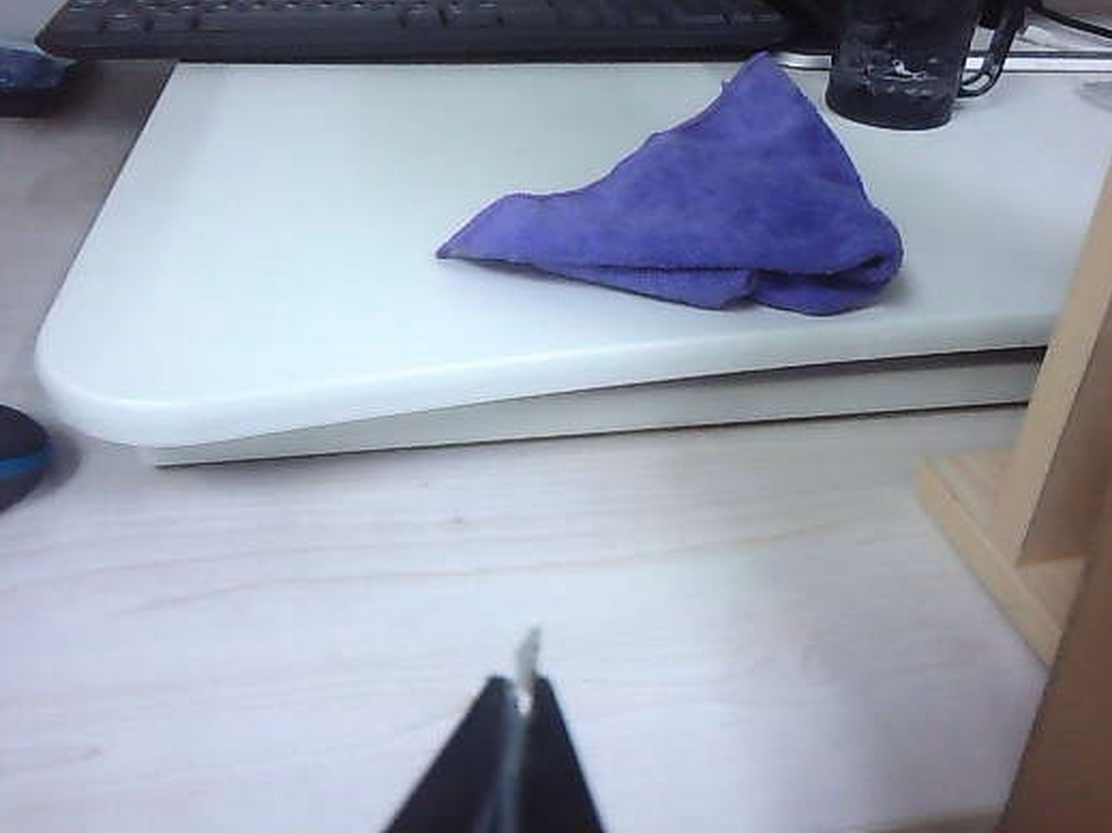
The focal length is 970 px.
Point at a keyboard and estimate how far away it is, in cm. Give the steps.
Position in the image: (121, 18)
Edge pixels: (52, 18), (780, 18)
Span in the image = 780 - 52 = 728 px
Real span ≈ 43.3 cm
Distance = focal length * real span / span in the image = 970 * 43.3 / 728 = 57.7 cm
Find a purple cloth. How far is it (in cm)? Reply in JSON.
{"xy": [740, 202], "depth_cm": 36.4}
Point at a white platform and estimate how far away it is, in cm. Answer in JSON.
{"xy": [260, 296], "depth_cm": 35.3}
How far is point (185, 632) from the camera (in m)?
0.29
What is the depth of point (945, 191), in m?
0.47
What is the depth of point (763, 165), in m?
0.39
